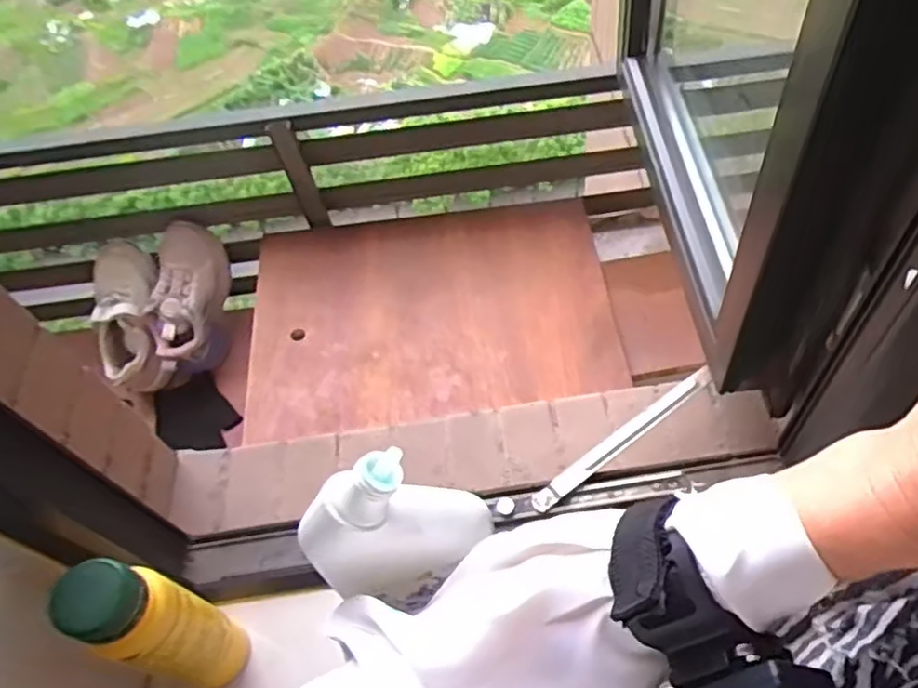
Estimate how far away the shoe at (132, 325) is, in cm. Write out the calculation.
Edges: (115, 239), (140, 393)
Actual size parallel to the image plane ≈ 21.2 cm
Size in pixels = √((140 - 115)² + (393 - 239)²) = 156 px
Focal length ≈ 690 px
Depth = focal length × actual size / size in pixels = 690 × 21.2 / 156 = 93.8 cm
